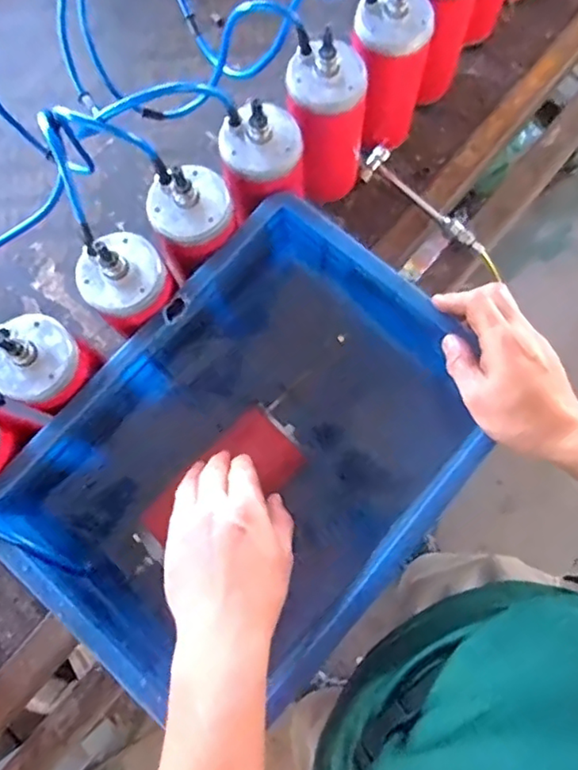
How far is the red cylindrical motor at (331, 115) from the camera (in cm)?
61.0
